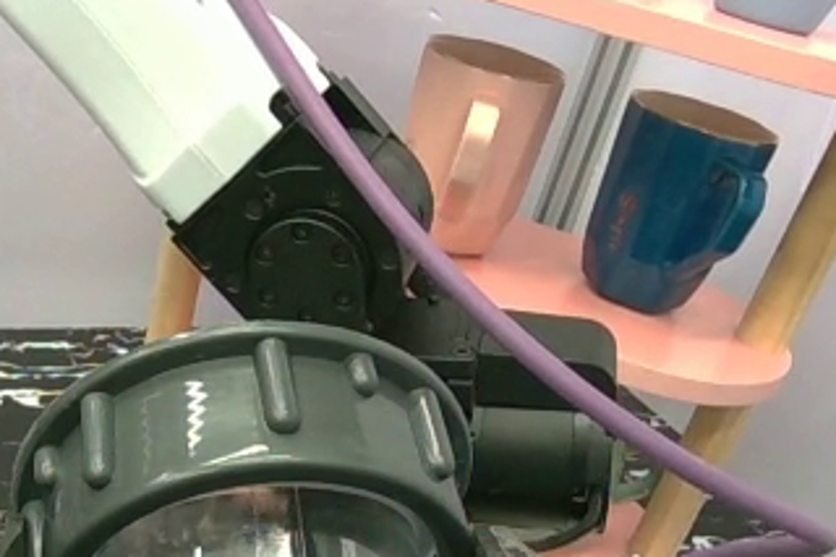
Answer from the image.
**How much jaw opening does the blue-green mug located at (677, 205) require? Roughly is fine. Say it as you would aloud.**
Eighty-seven millimetres.

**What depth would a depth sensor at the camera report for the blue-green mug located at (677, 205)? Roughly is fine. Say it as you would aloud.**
Five hundred forty-nine millimetres.

